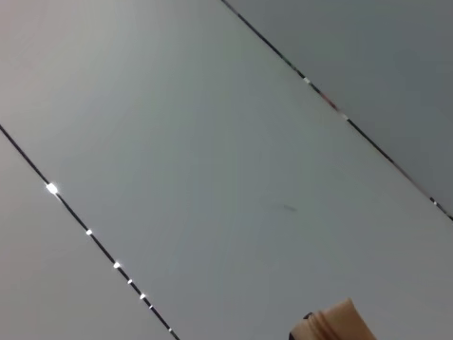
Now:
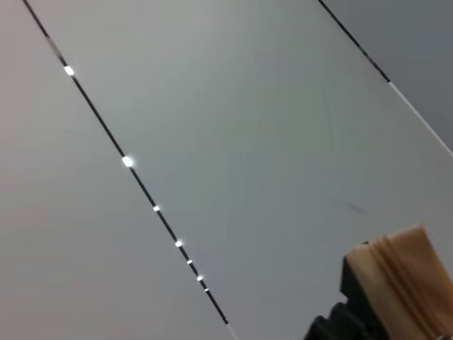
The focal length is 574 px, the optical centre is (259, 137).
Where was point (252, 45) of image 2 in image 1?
[168, 57]
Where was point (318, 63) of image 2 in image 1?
[236, 68]
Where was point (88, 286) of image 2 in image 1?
[27, 320]
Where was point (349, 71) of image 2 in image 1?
[266, 74]
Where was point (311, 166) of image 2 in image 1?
[240, 171]
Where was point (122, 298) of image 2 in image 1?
[64, 328]
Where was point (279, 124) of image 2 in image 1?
[204, 134]
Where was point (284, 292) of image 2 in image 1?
[226, 299]
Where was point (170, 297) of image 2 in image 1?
[113, 320]
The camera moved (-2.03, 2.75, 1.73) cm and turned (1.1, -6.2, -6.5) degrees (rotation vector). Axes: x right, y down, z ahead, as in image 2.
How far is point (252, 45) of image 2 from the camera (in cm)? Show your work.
Same point in image 1: (168, 57)
Lens distortion: small
Corrected for the turn = (168, 57) rotated by (-1.1, 6.2, 6.5) degrees = (240, 63)
Disparity in y = 63 - 45 = 18 px
Pixels from centre = 63 - 137 = -74 px
Depth = (focal length * move down - pixels from centre * move ahead) / disparity = (574 * 2.75 - (-74) * 1.73) / 18 = (1578.5 - (-128.02)) / 18 = 1706.52 / 18 = 94.8 cm
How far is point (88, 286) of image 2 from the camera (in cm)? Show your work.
Same point in image 1: (27, 320)
Lens distortion: small
Corrected for the turn = (27, 320) rotated by (-1.1, 6.2, 6.5) degrees = (76, 302)
Disparity in y = 302 - 286 = 16 px
Pixels from centre = 302 - 137 = 165 px
Depth = (focal length * move down - pixels from centre * move ahead) / disparity = (574 * 2.75 - 165 * 1.73) / 16 = (1578.5 - 285.45) / 16 = 1293.05 / 16 = 80.8 cm
